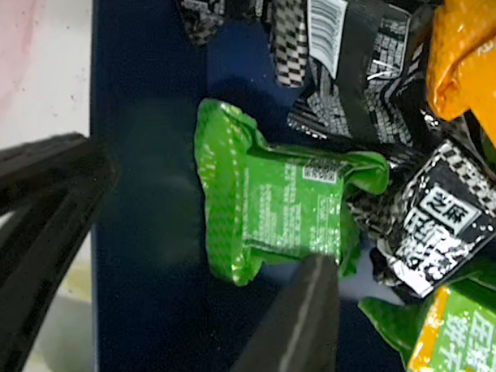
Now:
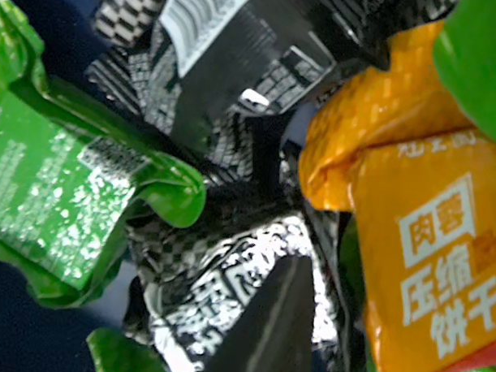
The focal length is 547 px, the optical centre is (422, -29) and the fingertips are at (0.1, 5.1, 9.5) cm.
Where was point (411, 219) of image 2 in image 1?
out of view
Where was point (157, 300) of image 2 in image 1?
[387, 248]
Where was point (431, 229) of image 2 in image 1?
out of view
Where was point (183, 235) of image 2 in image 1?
[385, 199]
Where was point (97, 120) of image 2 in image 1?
[305, 152]
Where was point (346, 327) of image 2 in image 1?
out of view
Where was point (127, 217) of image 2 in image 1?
[346, 198]
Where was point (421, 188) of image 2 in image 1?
out of view
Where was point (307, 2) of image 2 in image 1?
out of view
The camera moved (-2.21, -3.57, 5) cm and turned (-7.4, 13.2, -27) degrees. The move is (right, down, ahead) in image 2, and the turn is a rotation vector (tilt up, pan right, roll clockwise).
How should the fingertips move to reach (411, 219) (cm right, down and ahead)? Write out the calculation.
In image 1: out of view, so can't triangulate
Depth by eye: about 10.9 cm
Right of the camera: about -0.2 cm
Down from the camera: about 4.6 cm
From the fingertips = (right, down, depth) - fingertips = (-0.2, 4.6, 10.9) - (0.1, 5.1, 9.5) = (-0.3, -0.5, 1.4) cm
Between the fingers? maybe
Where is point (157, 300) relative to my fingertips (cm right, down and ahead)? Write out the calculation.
In image 1: (387, 248)
Lens distortion: small
With the camera's turn undone = (387, 248) rotated by (7.4, -13.2, 27) degrees = (156, 106)
Shift in y = 106 - 300 = -194 px
Pixels from centre = 106 - (-29) = 135 px
Depth = (focal length * move down - pixels from centre * move ahead) / shift = (547 * (-3.57) - 135 * 5) / (-194) = (-1952.79 - 675) / (-194) = -2627.79 / (-194) = 13.5 cm
Right of the camera: about -6.5 cm
Down from the camera: about 7.6 cm
From the fingertips = (right, down, depth) - fingertips = (-6.5, 7.6, 13.5) - (0.1, 5.1, 9.5) = (-6.6, 2.5, 4.0) cm
Between the fingers? no
